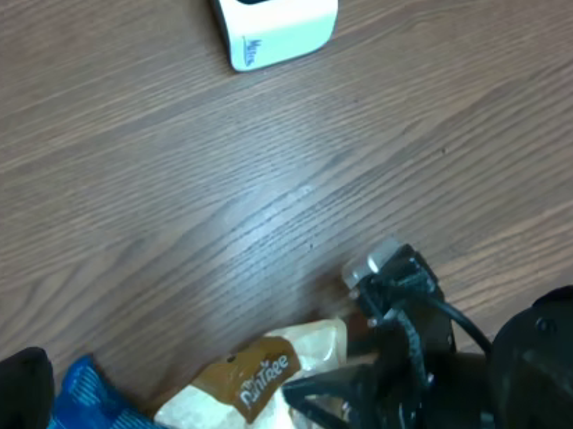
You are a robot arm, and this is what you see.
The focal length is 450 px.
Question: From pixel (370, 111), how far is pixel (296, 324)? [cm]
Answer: 19.2

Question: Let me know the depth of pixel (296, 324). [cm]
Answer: 36.5

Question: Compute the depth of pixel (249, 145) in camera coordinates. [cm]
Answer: 37.8

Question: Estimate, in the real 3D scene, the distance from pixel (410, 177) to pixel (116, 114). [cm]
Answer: 25.4

